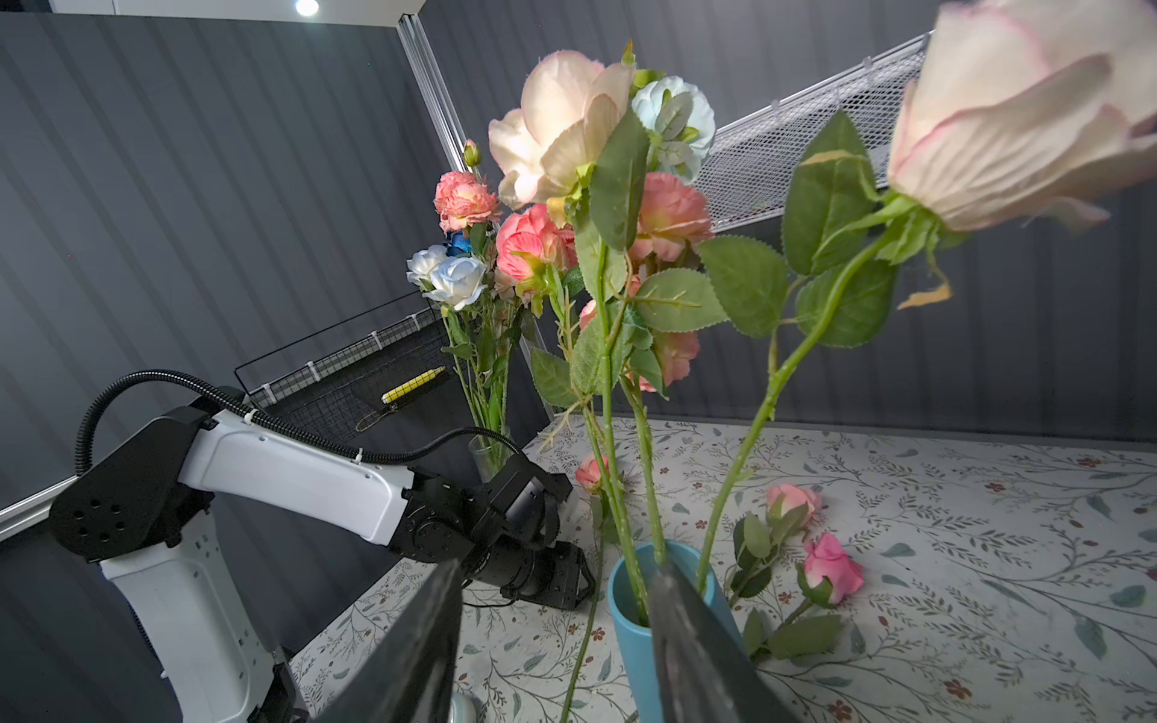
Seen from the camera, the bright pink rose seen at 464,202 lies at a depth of 21 inches.
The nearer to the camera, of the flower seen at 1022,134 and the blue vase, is the flower.
